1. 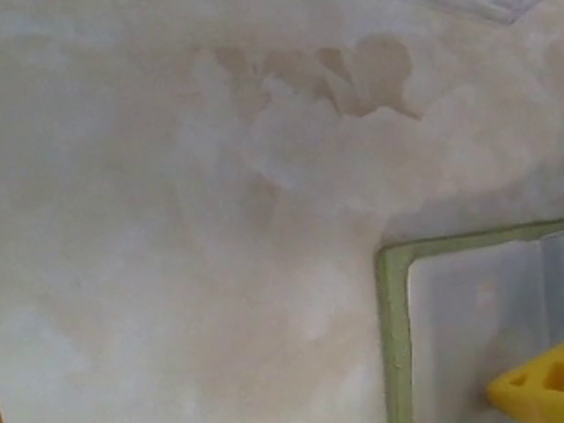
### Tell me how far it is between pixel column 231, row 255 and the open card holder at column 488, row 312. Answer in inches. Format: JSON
{"value_in": 4.0}

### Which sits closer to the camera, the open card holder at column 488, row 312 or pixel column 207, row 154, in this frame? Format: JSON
{"value": "pixel column 207, row 154"}

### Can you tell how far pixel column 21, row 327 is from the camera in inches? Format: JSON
{"value_in": 6.3}

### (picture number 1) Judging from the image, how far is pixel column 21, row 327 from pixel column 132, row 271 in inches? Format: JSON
{"value_in": 1.1}

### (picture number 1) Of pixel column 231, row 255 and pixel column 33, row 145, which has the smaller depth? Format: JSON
{"value": "pixel column 33, row 145"}

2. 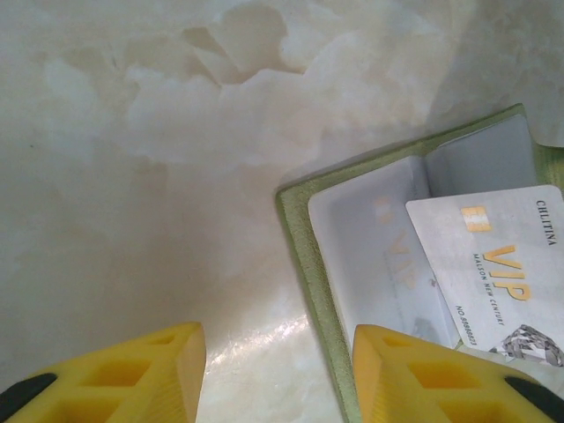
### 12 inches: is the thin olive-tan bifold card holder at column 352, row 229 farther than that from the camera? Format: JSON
{"value": false}

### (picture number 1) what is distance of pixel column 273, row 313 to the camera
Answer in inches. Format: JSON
{"value_in": 7.9}

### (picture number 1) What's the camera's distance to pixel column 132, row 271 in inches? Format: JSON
{"value_in": 6.9}

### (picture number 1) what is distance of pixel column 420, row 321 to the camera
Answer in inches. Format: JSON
{"value_in": 9.0}

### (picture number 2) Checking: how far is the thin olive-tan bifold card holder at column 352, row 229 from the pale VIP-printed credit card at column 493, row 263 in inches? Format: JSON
{"value_in": 2.2}

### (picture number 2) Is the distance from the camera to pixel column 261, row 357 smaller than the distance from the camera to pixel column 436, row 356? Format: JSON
{"value": false}

